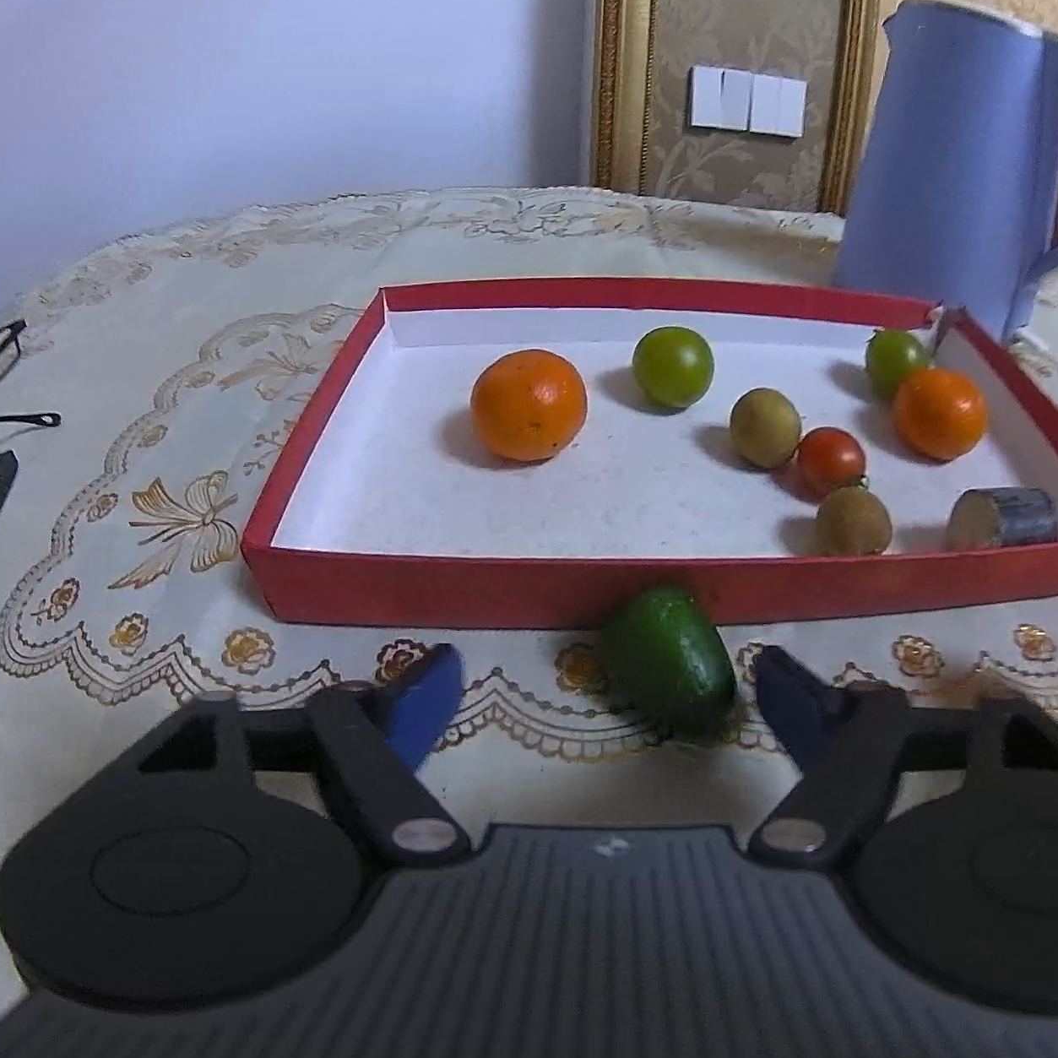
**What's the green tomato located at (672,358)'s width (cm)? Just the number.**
3.4

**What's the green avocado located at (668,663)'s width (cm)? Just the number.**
3.0

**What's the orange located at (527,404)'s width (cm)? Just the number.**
4.3

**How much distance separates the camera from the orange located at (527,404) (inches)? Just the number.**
8.6

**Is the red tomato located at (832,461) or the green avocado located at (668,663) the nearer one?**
green avocado

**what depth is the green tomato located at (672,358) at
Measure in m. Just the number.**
0.253

